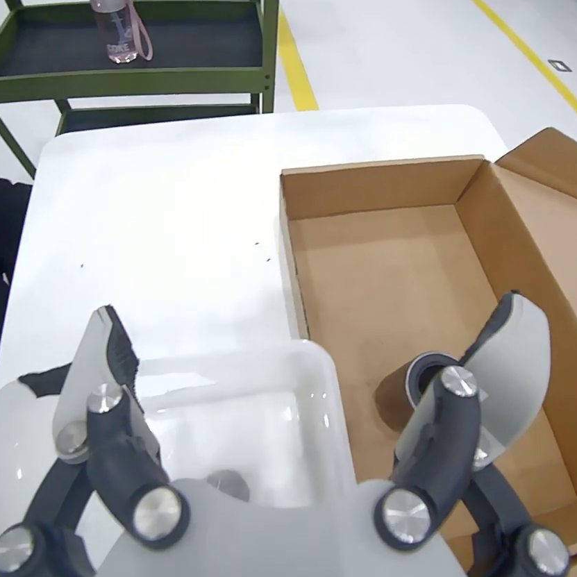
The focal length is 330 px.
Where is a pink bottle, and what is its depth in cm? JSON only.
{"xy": [121, 28], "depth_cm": 73.2}
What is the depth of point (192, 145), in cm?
40.6
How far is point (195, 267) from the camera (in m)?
0.331
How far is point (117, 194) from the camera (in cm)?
36.9
